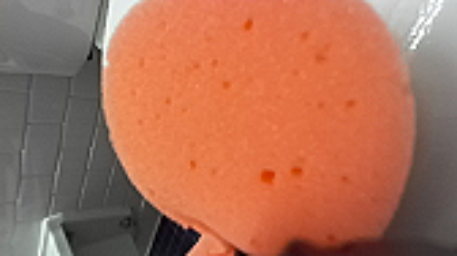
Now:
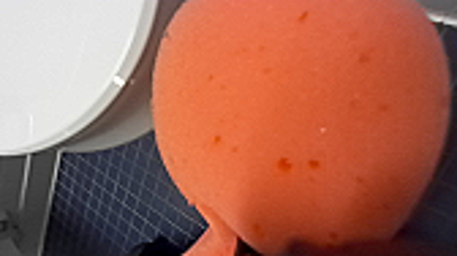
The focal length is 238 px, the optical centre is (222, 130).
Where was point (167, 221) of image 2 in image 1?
out of view
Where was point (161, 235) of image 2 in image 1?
out of view
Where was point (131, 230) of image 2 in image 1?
out of view
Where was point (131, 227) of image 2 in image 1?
out of view
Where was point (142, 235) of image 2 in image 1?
out of view
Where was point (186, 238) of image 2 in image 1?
out of view
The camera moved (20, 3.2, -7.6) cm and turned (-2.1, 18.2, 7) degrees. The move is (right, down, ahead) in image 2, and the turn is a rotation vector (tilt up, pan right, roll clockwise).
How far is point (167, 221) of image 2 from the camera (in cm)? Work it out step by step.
Match in image 1: out of view, so can't triangulate
Depth ≈ 73.3 cm
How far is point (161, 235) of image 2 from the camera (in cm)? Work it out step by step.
Match in image 1: out of view, so can't triangulate
Depth ≈ 74.4 cm
